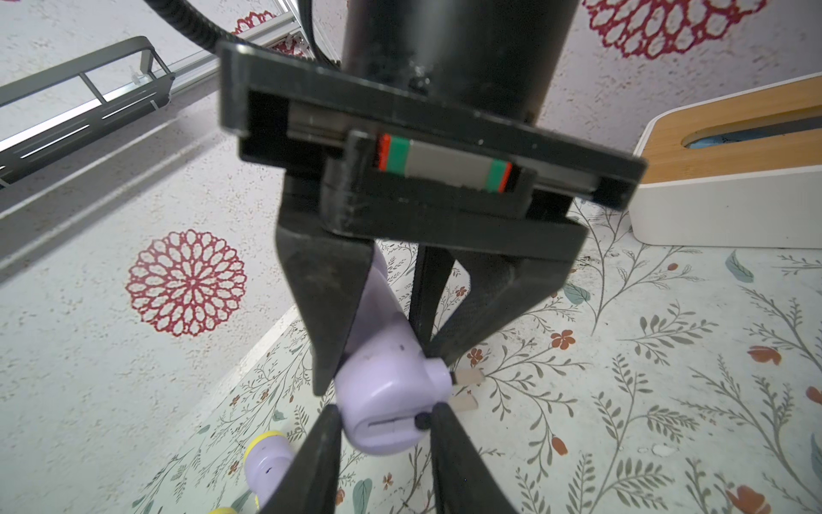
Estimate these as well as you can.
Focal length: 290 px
left-right and up-down from the gripper's centerline to the flashlight at pixel (386, 390) (centimeters; positive means right and down) ... (-0.2, -1.4)
camera-to-flashlight at pixel (386, 390) distance (centimeters) ... 8.8
